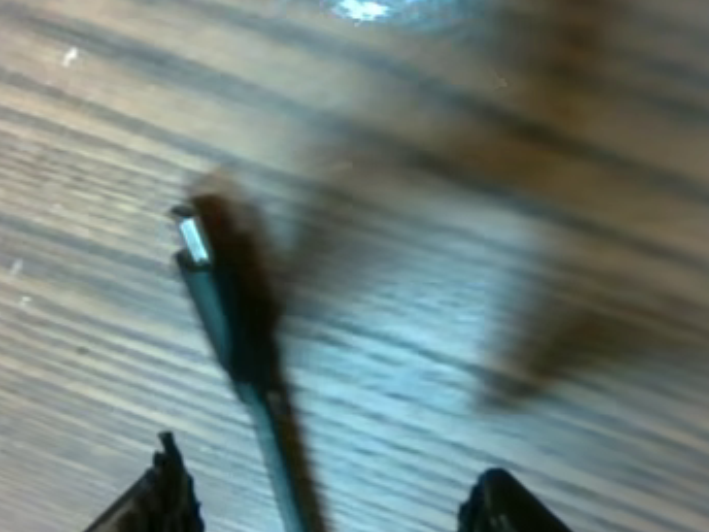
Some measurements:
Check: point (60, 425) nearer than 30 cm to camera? Yep
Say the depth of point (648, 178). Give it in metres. 0.083 m
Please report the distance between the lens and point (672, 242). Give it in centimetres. 8.7 cm
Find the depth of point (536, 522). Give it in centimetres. 7.6 cm
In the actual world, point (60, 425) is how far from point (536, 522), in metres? 0.097 m
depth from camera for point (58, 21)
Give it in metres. 0.090 m
